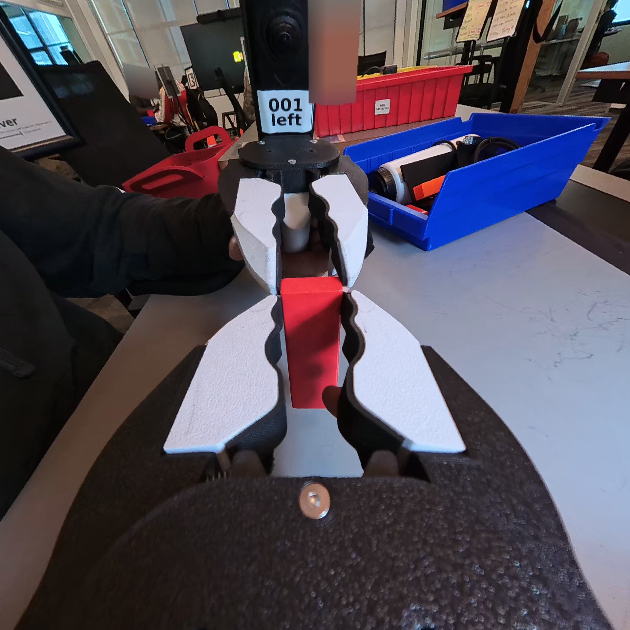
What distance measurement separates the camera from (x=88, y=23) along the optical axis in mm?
4532

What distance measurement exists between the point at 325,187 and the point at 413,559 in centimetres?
17.5

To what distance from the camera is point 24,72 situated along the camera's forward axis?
467 millimetres

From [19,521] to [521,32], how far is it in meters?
3.752

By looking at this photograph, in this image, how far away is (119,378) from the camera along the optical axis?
261mm

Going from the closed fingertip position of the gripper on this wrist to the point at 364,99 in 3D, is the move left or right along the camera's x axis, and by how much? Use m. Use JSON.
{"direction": "right", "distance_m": 0.132}

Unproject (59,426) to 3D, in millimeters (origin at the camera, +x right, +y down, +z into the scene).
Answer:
(-222, 97, 230)

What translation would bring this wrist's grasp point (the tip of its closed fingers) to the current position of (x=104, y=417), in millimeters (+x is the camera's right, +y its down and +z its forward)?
(-183, 98, 86)

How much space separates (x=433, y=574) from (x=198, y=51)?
20.316 ft

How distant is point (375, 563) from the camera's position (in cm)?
4.2

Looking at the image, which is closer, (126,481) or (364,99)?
(126,481)

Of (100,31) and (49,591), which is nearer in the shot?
(49,591)

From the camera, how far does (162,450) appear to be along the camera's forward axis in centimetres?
6.2

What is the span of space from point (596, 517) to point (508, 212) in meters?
0.373

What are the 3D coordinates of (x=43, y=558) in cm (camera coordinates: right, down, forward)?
(-16.6, 14.9, 16.2)

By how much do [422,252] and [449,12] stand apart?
3788 mm

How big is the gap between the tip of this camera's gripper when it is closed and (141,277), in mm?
302

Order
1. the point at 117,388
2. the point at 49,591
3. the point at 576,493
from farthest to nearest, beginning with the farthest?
the point at 117,388 > the point at 576,493 > the point at 49,591

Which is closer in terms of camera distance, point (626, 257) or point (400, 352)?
point (400, 352)

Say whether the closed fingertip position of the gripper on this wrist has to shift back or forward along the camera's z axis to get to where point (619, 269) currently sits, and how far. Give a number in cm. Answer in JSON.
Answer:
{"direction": "forward", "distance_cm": 14.0}

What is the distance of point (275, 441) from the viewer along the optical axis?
0.076 metres

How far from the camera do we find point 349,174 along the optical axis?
0.180 metres

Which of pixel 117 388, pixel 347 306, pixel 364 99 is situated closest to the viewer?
pixel 347 306

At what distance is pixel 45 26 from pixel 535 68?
809.4cm

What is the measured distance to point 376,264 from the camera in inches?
13.83

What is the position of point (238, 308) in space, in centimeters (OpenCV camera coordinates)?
(-9.2, -0.8, 31.9)

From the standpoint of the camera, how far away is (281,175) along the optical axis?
18.2 centimetres
